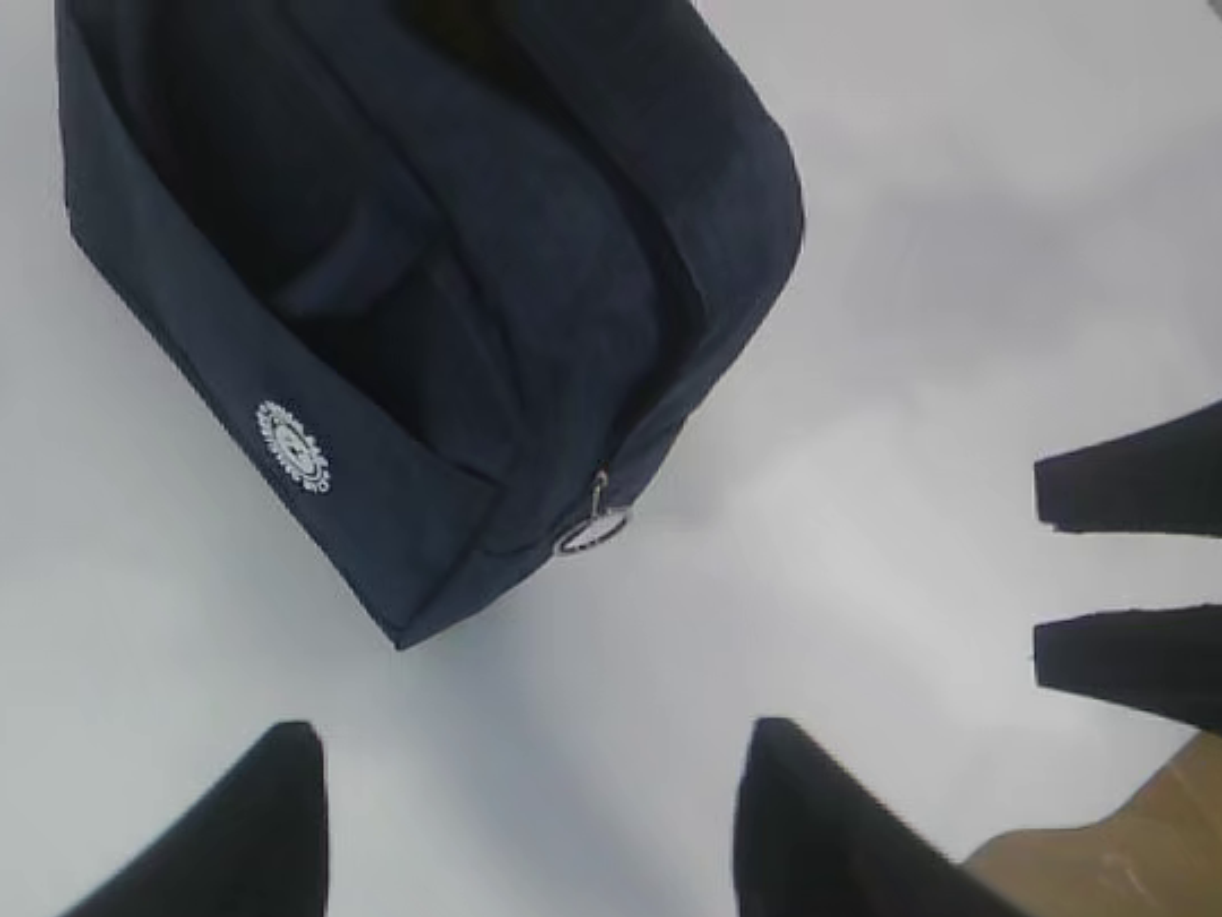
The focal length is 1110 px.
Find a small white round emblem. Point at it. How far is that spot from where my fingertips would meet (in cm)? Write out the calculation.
Where the fingertips would meet: at (535, 800), depth ~ 12.0 cm
Small white round emblem: at (293, 444), depth ~ 32.3 cm
Forward = object depth - fingertip depth = 32.3 - 12.0 = 20.3 cm
Right of the fingertips ~ -6.7 cm
Down from the fingertips ~ -5.0 cm
Straight-line distance = sqrt(forward**2 + right**2 + down**2) = sqrt(20.3**2 + (-6.7)**2 + (-5.0)**2) = 22.0 cm
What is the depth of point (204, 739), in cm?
39.0
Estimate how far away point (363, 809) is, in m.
0.392
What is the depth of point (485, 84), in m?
0.264
